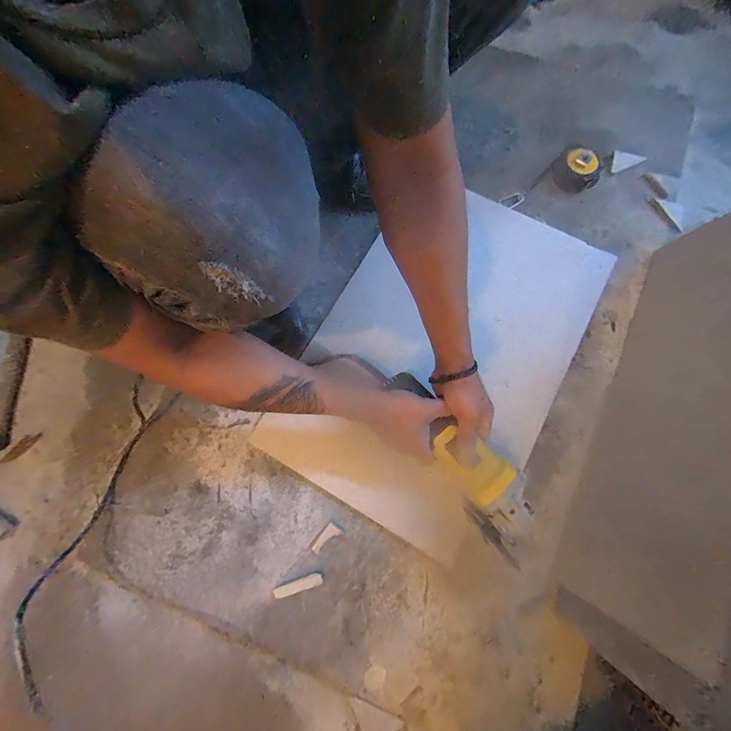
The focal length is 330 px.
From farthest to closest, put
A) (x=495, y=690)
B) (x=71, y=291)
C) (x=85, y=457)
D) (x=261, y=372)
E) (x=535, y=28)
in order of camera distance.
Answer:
1. (x=535, y=28)
2. (x=85, y=457)
3. (x=495, y=690)
4. (x=261, y=372)
5. (x=71, y=291)

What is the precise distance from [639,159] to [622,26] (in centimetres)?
37.4

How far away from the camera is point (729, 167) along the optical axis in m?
0.68

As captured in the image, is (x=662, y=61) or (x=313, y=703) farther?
(x=662, y=61)

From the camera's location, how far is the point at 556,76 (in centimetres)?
75.8

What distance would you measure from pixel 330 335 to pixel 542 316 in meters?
0.38

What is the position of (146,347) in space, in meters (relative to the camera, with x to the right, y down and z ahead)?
(-0.188, -0.015, 0.282)

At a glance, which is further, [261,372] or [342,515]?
[342,515]

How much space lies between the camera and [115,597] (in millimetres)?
500

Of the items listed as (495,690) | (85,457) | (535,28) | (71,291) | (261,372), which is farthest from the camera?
(535,28)

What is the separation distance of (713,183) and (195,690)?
127.5 cm

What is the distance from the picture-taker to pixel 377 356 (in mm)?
564

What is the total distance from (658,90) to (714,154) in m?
0.19

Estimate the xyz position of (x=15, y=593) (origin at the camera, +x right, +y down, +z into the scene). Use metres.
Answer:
(-0.524, 0.342, 0.493)

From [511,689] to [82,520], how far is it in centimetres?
68.7

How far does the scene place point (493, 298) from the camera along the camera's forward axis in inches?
23.19

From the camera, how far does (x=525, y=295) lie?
0.60 m

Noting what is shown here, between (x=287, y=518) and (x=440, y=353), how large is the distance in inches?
13.48

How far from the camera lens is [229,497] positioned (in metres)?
0.52

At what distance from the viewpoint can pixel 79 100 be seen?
152mm

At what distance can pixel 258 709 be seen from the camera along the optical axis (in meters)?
0.45

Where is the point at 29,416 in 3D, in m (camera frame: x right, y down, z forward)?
(-0.580, 0.089, 0.568)

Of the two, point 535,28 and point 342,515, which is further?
point 535,28
